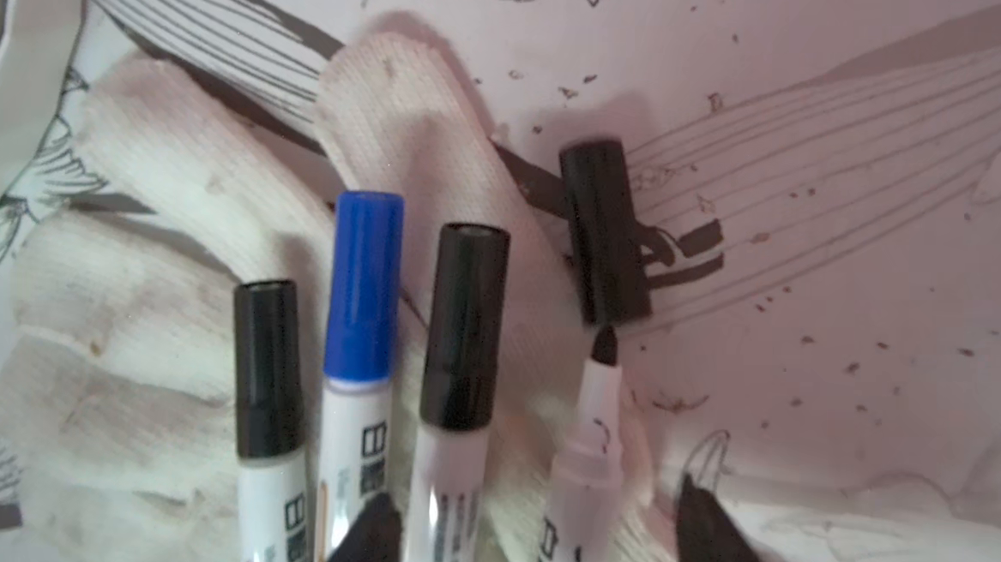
Hey, how wide's the black cap at x=469, y=287 in inches?
0.5 inches
